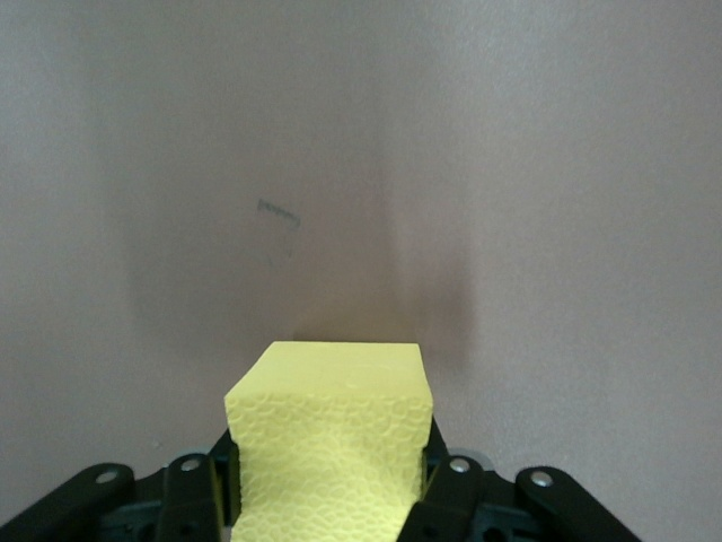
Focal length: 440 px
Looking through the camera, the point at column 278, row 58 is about 0.176 m away.
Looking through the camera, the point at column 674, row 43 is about 0.158 m away.
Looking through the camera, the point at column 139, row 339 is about 0.195 m away.
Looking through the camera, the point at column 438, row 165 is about 0.172 m away.
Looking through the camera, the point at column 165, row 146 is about 0.185 m away.
